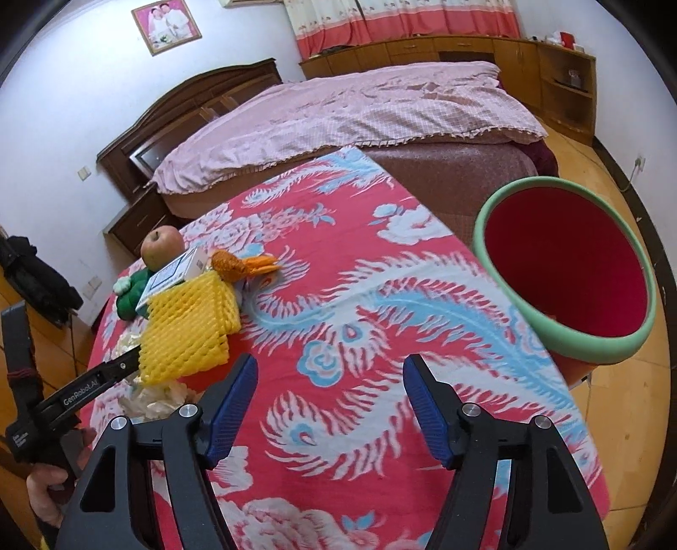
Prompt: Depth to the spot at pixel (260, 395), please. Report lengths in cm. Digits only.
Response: 17.8

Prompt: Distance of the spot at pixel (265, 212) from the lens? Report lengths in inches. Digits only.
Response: 13.6

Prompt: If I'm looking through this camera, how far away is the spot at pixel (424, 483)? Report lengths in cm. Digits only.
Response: 10.8

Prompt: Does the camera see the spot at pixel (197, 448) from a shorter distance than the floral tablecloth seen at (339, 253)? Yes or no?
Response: Yes.

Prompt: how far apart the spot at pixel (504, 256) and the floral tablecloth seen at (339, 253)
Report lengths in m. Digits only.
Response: 0.247

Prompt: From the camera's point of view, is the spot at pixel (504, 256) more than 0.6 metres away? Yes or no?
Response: No.

